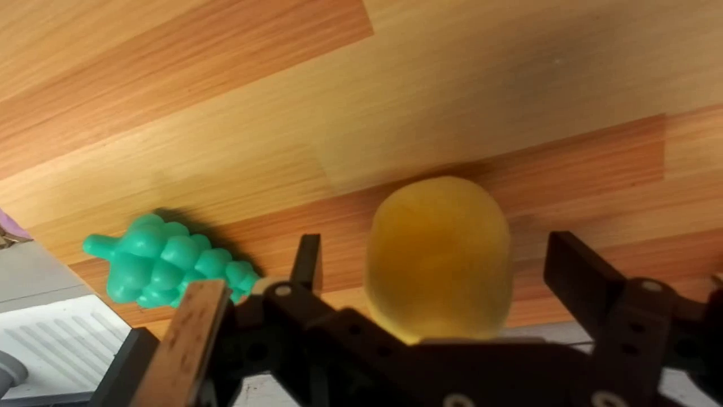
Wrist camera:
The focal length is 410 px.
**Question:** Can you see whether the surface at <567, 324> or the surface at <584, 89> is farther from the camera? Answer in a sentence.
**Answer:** Measured from the camera, the farther of the surface at <567, 324> and the surface at <584, 89> is the surface at <567, 324>.

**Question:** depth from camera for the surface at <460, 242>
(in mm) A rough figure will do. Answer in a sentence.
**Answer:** The distance between the lens and the surface at <460, 242> is 142 mm.

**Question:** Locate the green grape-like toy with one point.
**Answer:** <164, 260>

